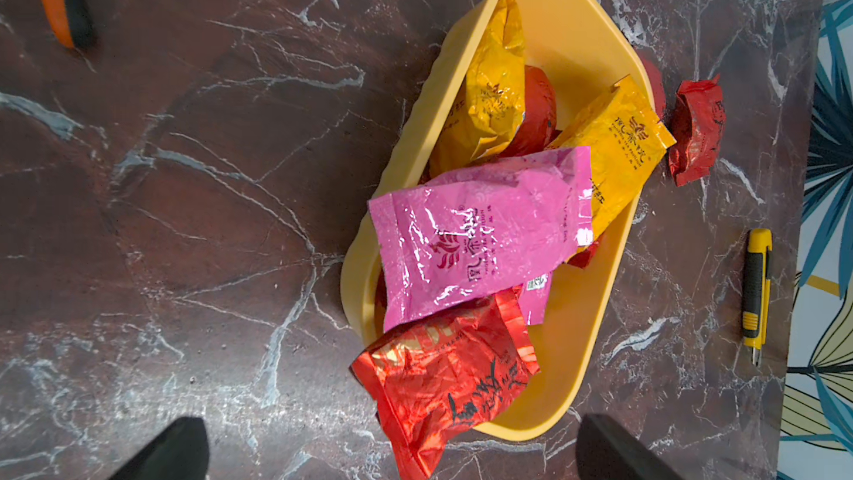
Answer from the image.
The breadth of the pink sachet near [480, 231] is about 5.4 cm.
